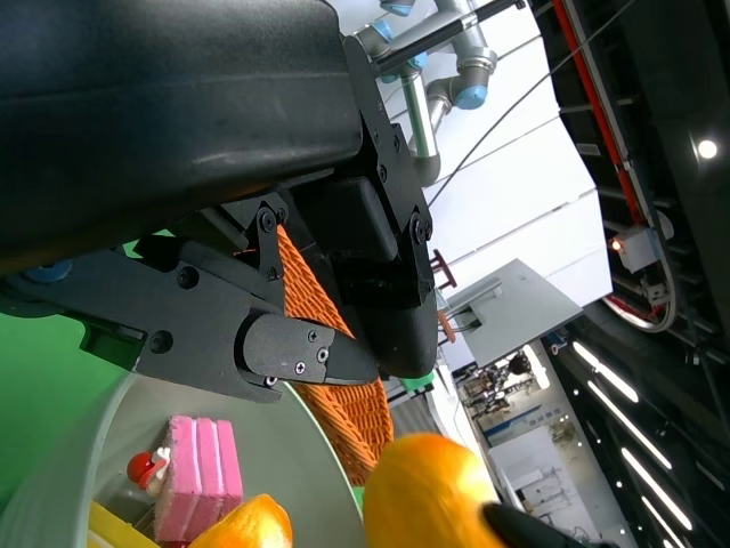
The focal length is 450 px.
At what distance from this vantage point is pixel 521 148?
6.028 feet

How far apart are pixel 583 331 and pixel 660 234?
185.6cm

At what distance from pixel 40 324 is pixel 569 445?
635.3 cm

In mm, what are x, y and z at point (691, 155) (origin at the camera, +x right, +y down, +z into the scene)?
(2558, -958, 3523)

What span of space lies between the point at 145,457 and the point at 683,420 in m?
6.542

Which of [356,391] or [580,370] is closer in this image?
[356,391]

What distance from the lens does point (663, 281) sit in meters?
4.934

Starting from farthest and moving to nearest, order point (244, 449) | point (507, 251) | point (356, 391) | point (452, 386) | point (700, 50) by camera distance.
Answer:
point (700, 50)
point (507, 251)
point (452, 386)
point (356, 391)
point (244, 449)

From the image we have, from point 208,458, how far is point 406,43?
4.485ft

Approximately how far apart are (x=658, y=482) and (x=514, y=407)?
1975mm

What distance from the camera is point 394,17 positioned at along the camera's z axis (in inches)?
56.60

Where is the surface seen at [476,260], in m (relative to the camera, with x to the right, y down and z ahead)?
(0.474, -0.067, 2.047)

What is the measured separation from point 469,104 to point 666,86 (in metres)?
2.729

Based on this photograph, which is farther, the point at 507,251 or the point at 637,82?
the point at 637,82

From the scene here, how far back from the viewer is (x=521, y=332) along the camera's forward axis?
53.26 inches

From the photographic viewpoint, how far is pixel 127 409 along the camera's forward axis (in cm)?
20.7

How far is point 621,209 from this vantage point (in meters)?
5.119

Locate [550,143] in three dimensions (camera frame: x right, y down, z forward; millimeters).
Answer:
(738, -549, 1842)

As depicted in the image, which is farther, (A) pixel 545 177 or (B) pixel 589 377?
(B) pixel 589 377

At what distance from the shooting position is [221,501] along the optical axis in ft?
0.641

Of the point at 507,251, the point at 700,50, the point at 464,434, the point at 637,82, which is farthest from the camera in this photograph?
the point at 637,82

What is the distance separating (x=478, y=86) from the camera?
4.903 feet

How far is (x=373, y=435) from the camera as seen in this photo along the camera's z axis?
0.466 metres
